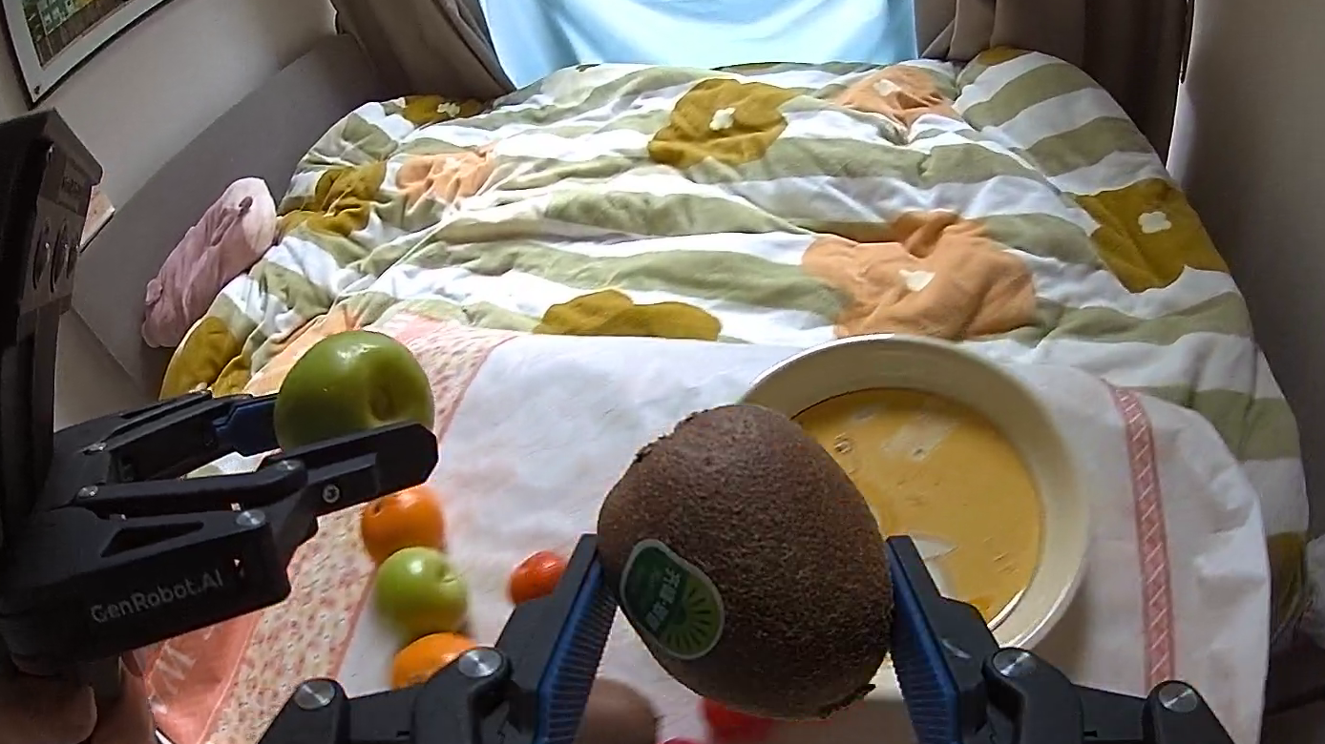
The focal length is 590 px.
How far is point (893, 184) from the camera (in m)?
0.733
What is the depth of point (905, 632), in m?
0.092
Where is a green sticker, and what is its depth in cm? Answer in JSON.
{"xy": [670, 599], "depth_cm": 9.1}
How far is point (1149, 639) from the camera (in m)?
0.224
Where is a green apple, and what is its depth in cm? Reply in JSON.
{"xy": [357, 380], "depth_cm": 13.4}
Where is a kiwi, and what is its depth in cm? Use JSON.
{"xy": [739, 547], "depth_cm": 9.0}
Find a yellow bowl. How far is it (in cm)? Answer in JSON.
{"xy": [866, 362], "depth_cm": 33.1}
